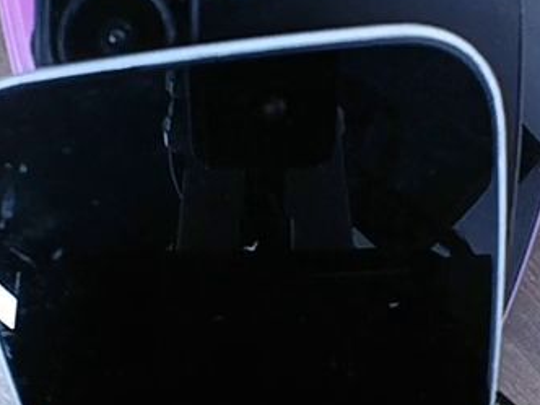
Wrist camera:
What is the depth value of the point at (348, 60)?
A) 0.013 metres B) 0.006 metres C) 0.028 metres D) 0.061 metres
D
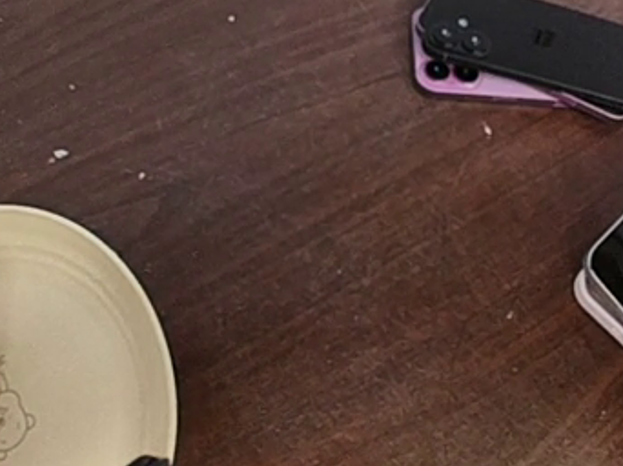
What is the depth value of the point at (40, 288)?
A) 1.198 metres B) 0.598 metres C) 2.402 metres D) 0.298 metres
D
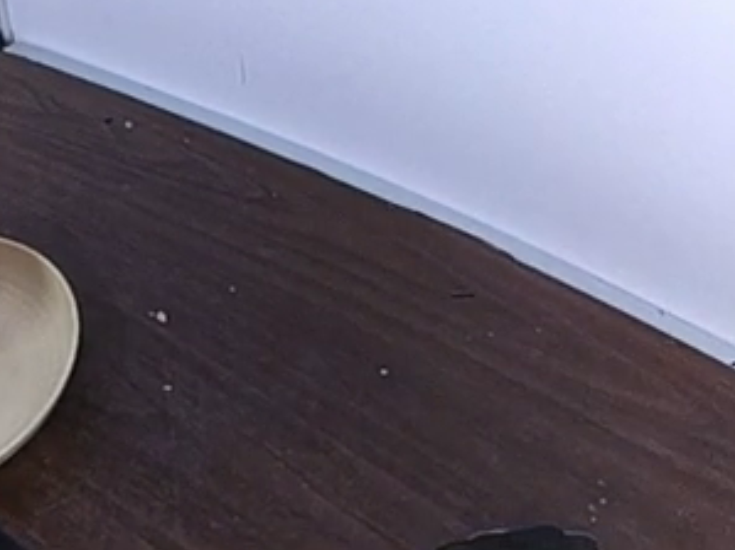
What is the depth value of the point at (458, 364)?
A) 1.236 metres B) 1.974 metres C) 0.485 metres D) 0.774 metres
C
